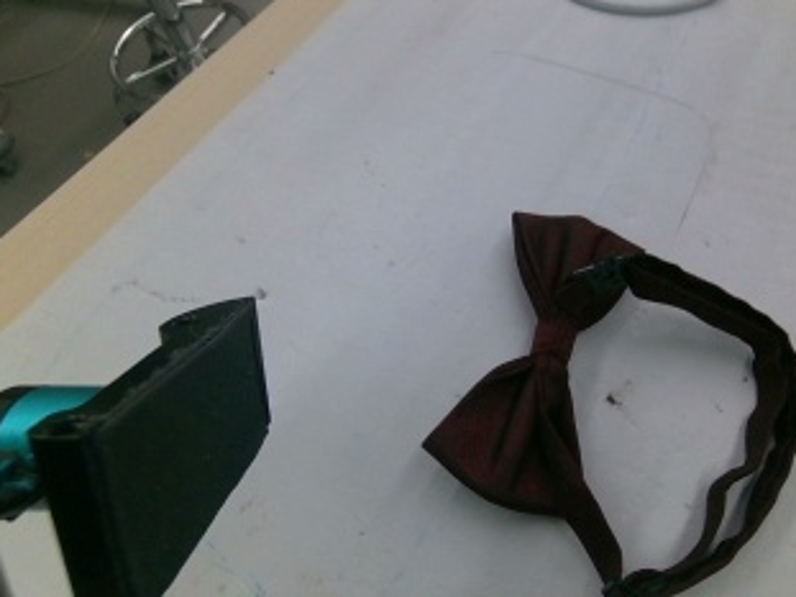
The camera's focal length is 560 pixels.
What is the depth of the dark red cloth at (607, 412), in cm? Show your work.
Actual size ≈ 9.8 cm
Endpoints: (510, 361), (773, 499)
Apparent size = √((773 − 510)² + (499 − 361)²) = 297 px
Depth = focal length × actual size / apparent size = 560 × 9.8 / 297 = 18.5 cm
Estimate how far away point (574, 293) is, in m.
0.21
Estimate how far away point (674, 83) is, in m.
0.30
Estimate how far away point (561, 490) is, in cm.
18.5
